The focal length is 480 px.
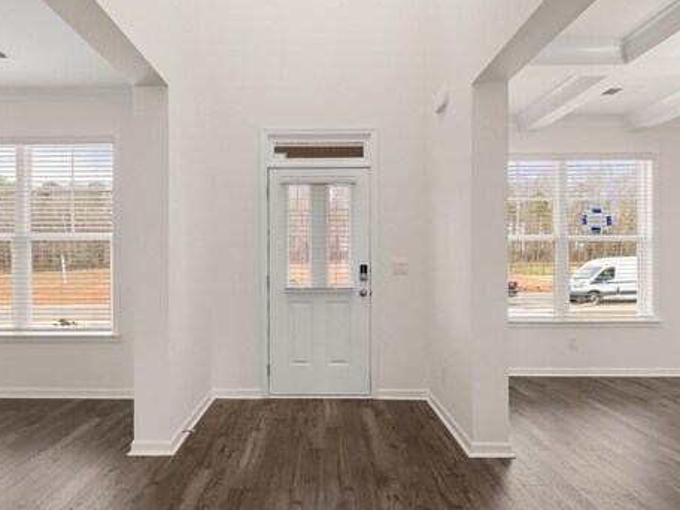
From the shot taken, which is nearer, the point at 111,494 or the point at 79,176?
the point at 111,494

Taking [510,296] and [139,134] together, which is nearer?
[139,134]

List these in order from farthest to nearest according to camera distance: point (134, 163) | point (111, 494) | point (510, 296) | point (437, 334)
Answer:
1. point (510, 296)
2. point (437, 334)
3. point (134, 163)
4. point (111, 494)

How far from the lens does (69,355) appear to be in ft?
14.3

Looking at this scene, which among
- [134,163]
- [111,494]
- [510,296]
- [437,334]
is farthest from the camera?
[510,296]

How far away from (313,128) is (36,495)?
3.44 meters

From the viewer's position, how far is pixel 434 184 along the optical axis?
13.8 ft

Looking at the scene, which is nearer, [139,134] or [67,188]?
[139,134]

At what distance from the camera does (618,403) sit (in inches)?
174

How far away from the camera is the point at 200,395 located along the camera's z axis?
13.0 ft

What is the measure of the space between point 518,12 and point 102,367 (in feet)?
14.1

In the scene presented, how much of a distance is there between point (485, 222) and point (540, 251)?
2710 millimetres

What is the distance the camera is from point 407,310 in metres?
4.49

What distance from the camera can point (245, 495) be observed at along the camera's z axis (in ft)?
8.40

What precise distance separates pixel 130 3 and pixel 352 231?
103 inches

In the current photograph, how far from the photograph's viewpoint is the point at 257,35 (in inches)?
175

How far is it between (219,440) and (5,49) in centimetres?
336

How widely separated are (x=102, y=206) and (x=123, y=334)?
4.03ft

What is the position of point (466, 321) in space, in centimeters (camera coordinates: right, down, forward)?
(86, 45, 336)

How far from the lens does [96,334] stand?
438 cm

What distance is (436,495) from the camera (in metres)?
2.60

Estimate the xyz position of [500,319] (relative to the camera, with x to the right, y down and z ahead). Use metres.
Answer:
(1.03, 0.42, 3.19)

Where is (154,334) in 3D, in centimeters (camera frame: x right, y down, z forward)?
(-122, 52, 310)
